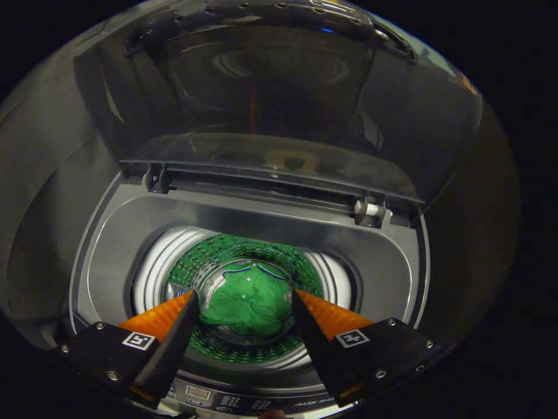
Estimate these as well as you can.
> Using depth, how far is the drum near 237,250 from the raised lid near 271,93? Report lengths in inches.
The distance separating the drum near 237,250 and the raised lid near 271,93 is roughly 7.7 inches.
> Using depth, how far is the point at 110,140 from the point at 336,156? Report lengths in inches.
The distance separating the point at 110,140 and the point at 336,156 is roughly 8.9 inches.
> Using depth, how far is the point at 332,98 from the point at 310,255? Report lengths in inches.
The distance separating the point at 332,98 and the point at 310,255 is roughly 7.5 inches.
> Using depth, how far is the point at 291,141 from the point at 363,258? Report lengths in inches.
The distance separating the point at 291,141 and the point at 363,258 is roughly 6.5 inches.
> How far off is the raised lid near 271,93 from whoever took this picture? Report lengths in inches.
The distance from the camera to the raised lid near 271,93 is 4.0 inches.
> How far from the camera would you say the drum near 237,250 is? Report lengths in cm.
From where the picture was taken, the drum near 237,250 is about 22.4 centimetres away.
